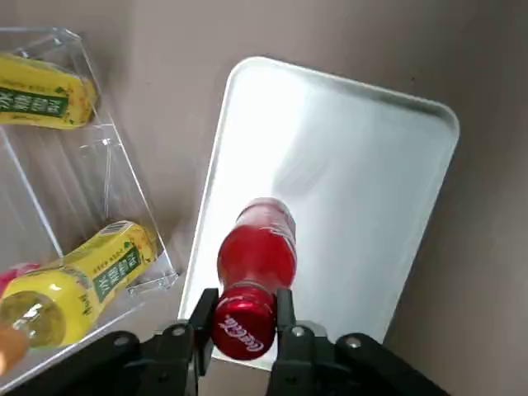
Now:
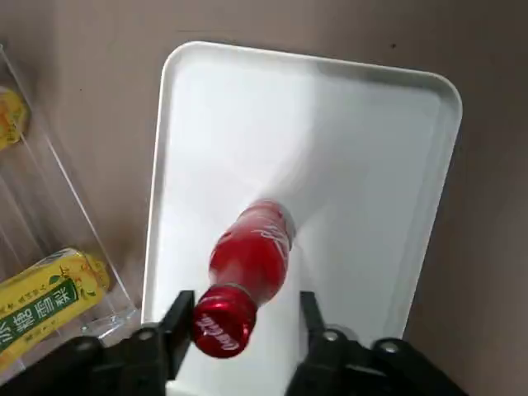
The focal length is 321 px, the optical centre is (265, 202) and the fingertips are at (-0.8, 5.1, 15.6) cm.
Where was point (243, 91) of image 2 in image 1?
[288, 102]
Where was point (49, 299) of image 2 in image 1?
[126, 260]
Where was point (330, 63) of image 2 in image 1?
[355, 85]
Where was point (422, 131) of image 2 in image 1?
[426, 148]
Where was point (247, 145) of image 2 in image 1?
[285, 147]
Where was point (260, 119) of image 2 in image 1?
[297, 125]
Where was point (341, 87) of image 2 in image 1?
[363, 106]
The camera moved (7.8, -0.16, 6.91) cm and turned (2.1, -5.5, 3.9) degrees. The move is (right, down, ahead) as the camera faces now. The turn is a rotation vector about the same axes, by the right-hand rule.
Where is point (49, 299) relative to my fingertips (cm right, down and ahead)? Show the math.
In image 1: (126, 260)
Lens distortion: small
With the camera's turn undone = (126, 260) rotated by (-2.1, 5.5, -3.9) degrees = (165, 278)
Parallax in x = 165 - 49 = 116 px
Pixels from centre = 165 - 265 = -100 px
Depth = (focal length × move right - pixels from centre × move ahead) / parallax = (321 × 7.8 - (-100) × 6.91) / 116 = (2503.8 - (-691)) / 116 = 3194.8 / 116 = 27.5 cm
Right of the camera ≈ -18.7 cm
Down from the camera ≈ 8.4 cm
From the fingertips = (right, down, depth) - fingertips = (-18.7, 8.4, 27.5) - (-0.8, 5.1, 15.6) = (-17.9, 3.3, 11.9) cm
Is that point where the fingertips would close? no
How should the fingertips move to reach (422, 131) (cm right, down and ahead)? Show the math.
In image 1: (426, 148)
Lens distortion: small
With the camera's turn undone = (426, 148) rotated by (-2.1, 5.5, -3.9) degrees = (461, 145)
Parallax in x = 461 - 422 = 39 px
Pixels from centre = 461 - 265 = 196 px
Depth = (focal length × move right - pixels from centre × move ahead) / parallax = (321 × 7.8 - 196 × 6.91) / 39 = (2503.8 - 1354.36) / 39 = 1149.44 / 39 = 29.5 cm
Right of the camera ≈ 14.6 cm
Down from the camera ≈ -6.6 cm
From the fingertips = (right, down, depth) - fingertips = (14.6, -6.6, 29.5) - (-0.8, 5.1, 15.6) = (15.4, -11.7, 13.9) cm
Is that point where the fingertips would close? no
